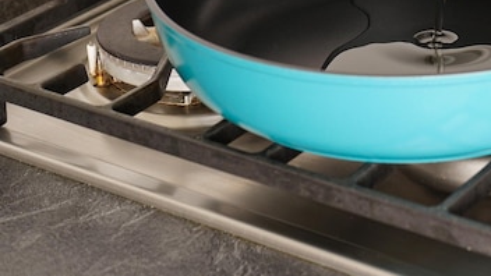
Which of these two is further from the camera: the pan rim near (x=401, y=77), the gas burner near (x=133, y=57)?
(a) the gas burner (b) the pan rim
a
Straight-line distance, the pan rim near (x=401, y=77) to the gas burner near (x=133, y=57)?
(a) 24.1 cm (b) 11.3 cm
a
